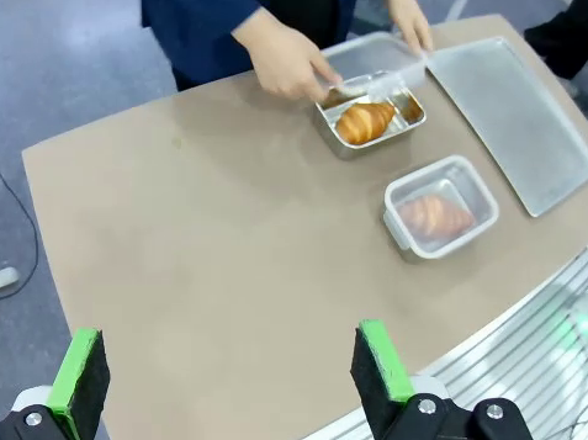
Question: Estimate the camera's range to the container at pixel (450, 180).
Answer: 28 inches

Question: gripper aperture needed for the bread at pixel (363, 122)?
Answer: 3 inches

